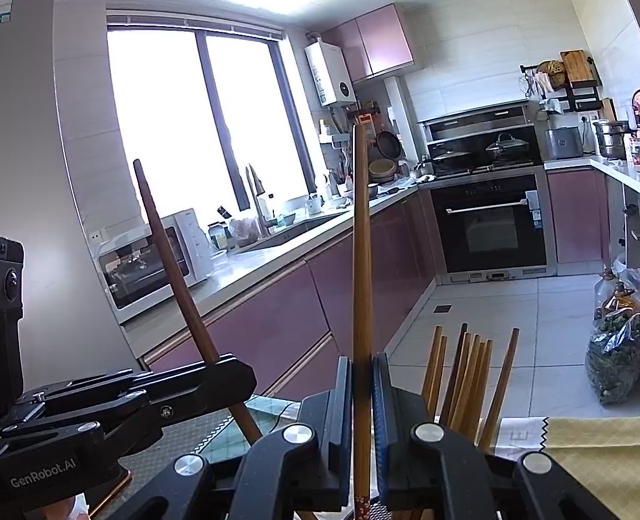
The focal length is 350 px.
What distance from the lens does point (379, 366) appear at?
0.109 m

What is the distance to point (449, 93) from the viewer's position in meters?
2.526

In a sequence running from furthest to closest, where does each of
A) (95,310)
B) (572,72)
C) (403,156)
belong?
(403,156), (572,72), (95,310)

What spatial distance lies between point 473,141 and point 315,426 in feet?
8.833

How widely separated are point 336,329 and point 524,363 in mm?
914

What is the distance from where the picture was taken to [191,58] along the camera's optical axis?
1.754 m

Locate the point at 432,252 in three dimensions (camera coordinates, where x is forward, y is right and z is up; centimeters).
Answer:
(249.2, 82.7, 6.4)

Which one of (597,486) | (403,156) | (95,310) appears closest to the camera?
(597,486)

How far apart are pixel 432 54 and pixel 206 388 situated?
3.108m

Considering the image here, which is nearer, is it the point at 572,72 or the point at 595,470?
the point at 595,470

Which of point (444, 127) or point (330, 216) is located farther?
point (444, 127)

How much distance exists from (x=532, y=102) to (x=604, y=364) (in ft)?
6.895

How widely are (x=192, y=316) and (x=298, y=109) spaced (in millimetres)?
2612

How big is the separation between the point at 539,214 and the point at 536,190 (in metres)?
0.166

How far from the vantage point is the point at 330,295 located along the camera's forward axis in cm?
143.6

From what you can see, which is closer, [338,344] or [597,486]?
[597,486]

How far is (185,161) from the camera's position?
5.608 ft

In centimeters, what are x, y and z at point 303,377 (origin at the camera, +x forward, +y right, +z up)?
(122.5, -6.6, -42.7)

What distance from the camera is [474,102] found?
7.994ft

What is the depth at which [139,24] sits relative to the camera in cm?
137.5

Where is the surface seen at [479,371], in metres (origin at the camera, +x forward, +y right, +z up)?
(0.182, 0.093, -0.065)

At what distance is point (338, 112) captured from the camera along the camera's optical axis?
2.662 m

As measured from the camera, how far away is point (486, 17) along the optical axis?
6.896ft
